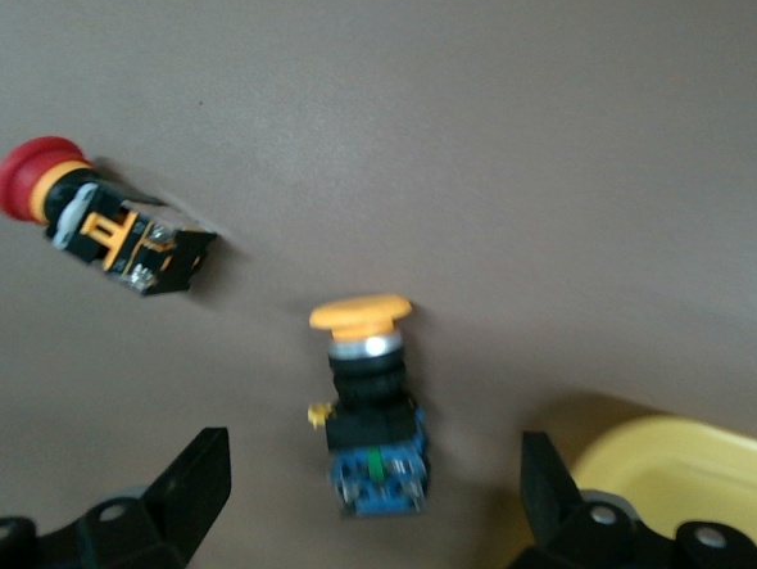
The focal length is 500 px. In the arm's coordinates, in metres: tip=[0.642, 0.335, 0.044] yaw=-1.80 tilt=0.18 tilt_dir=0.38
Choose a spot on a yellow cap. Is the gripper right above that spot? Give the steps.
Yellow cap: pixel (354, 319)
Where the gripper would land: (389, 426)
Offset right in the image ≈ -0.010 m
Offset up in the image ≈ 0.040 m
Image right, in the arm's axes = (cos(yaw), sin(yaw)) = (cos(-1.80), sin(-1.80)) = (-0.227, -0.974)
Image up, in the arm's axes = (-sin(yaw), cos(yaw)) = (0.974, -0.227)
Move = offset right × image right + offset up × image up = -0.010 × (-0.227, -0.974) + 0.040 × (0.974, -0.227) = (0.041, 0.001) m
Goal = tip + move = (0.642, 0.335) + (0.041, 0.001) = (0.683, 0.336) m
Length of the move = √(0.041² + 0.001²) = 0.041 m
Lined up (within 0.02 m)? 0.041 ≥ 0.02, so no
